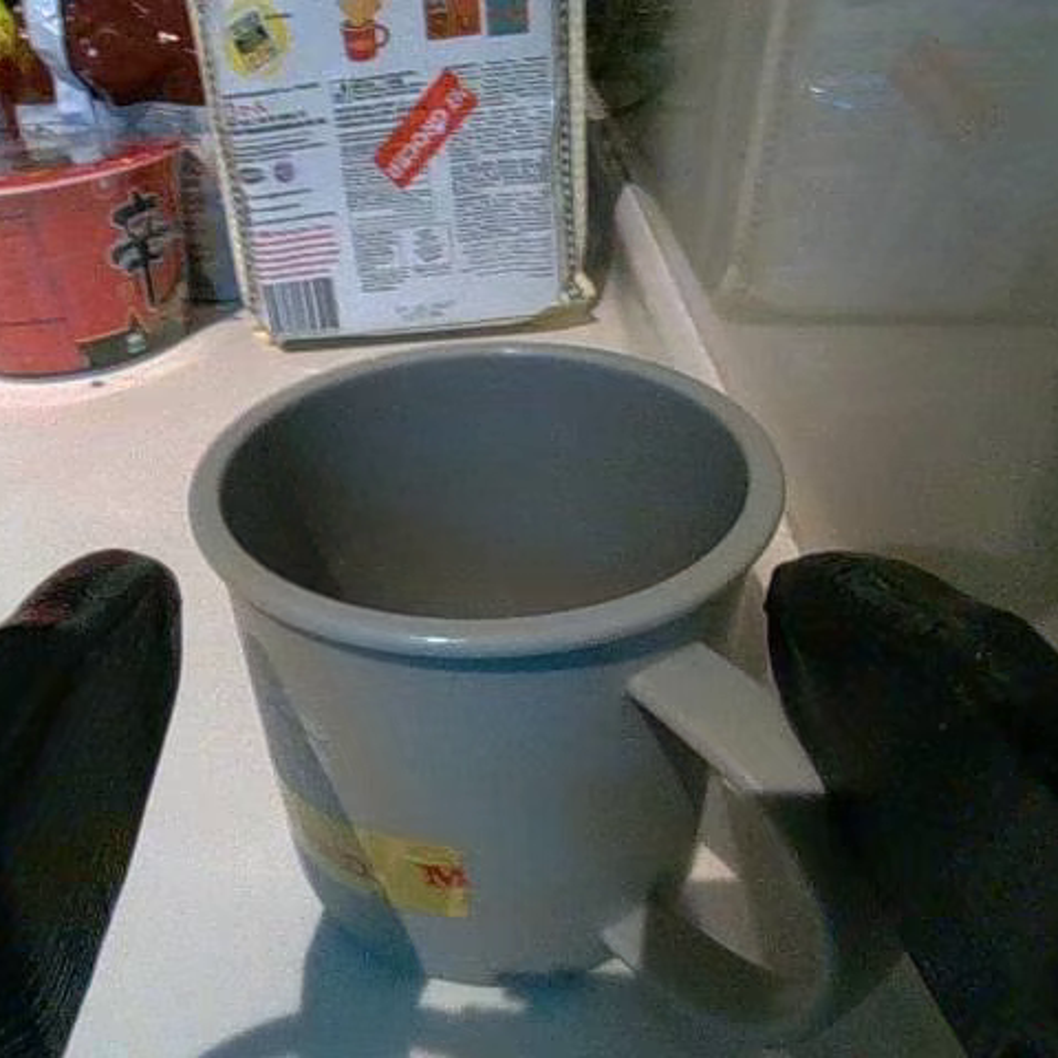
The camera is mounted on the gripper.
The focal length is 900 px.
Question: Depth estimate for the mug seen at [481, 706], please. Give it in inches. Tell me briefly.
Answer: Close to 4.0in.

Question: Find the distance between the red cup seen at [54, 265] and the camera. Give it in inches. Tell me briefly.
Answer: 13.6in from the camera.

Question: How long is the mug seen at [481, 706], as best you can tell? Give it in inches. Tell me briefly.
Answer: 3.9in end to end.

